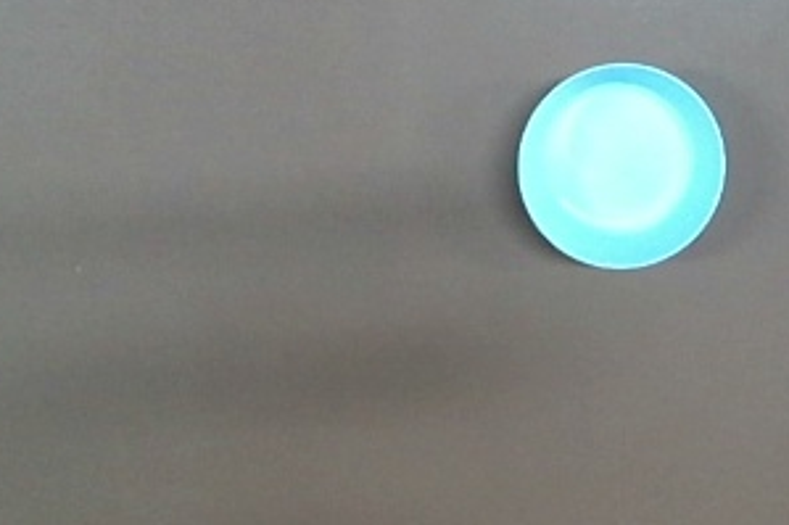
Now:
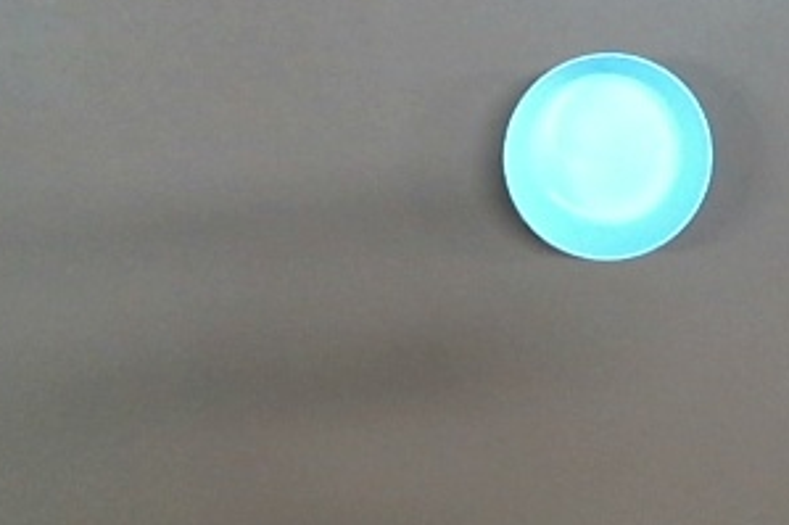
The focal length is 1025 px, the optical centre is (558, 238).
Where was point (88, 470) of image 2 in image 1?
[92, 471]
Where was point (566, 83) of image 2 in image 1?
[580, 92]
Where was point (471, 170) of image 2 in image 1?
[484, 177]
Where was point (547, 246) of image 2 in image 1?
[559, 254]
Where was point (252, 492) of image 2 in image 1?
[257, 494]
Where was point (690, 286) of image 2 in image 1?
[698, 295]
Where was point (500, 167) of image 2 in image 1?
[513, 175]
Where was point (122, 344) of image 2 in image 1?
[130, 344]
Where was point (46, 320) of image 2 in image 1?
[54, 319]
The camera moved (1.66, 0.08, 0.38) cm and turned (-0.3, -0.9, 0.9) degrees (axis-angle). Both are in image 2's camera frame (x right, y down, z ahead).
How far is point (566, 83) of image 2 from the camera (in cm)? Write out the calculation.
Same point in image 1: (580, 92)
Lens distortion: small
Without the rotation = (580, 92) rotated by (0.3, 0.9, -0.9) degrees = (594, 86)
Parallax in x = 594 - 566 = 28 px
Pixels from centre = 594 - 558 = 36 px
Depth = (focal length * move right - pixels from centre * move ahead) / parallax = (1025 * 1.66 - 36 * 0.38) / 28 = (1701.5 - 13.68) / 28 = 1687.82 / 28 = 60.3 cm
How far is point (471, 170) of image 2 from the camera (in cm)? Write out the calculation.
Same point in image 1: (484, 177)
Lens distortion: small
Without the rotation = (484, 177) rotated by (0.3, 0.9, -0.9) degrees = (499, 173)
Parallax in x = 499 - 471 = 28 px
Pixels from centre = 499 - 558 = -59 px
Depth = (focal length * move right - pixels from centre * move ahead) / parallax = (1025 * 1.66 - (-59) * 0.38) / 28 = (1701.5 - (-22.42)) / 28 = 1723.92 / 28 = 61.6 cm
